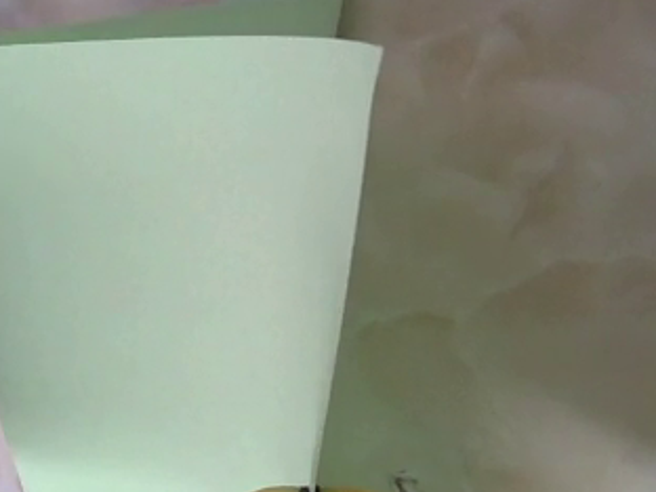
pixel (57,343) distance from viewpoint (centimetres):
14
depth at pixel (551,171) (centimetres):
11
pixel (259,112) distance from lens (centimetres):
11
Euclidean distance pixel (551,171) to pixel (415,381) (centimetres):
4
depth reading for pixel (133,186) (centimetres):
12
